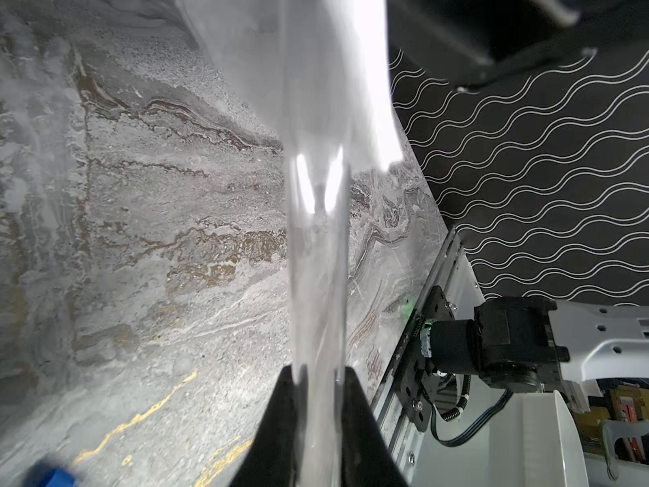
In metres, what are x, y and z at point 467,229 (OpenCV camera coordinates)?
(0.309, -0.030, 0.594)

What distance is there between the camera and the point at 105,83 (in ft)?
0.574

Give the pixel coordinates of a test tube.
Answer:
[317,274]

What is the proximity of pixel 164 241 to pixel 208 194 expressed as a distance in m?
0.048

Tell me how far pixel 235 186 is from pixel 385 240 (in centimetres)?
22.8

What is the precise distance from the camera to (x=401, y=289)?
0.386m

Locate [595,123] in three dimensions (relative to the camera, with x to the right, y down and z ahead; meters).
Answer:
(0.421, -0.175, 0.420)

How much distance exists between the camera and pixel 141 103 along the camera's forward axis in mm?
189

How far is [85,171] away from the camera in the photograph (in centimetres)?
15.9

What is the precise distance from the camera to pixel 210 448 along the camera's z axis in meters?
0.178

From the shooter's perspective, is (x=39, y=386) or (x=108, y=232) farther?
(x=108, y=232)

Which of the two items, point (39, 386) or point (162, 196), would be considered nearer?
point (39, 386)

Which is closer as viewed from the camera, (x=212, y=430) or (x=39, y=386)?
(x=39, y=386)

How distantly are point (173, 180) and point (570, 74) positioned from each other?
1.874 feet

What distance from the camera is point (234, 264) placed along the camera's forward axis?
0.705 ft

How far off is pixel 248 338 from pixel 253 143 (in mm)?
163

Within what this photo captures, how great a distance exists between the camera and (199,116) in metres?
0.220

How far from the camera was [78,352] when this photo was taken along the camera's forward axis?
0.468 ft
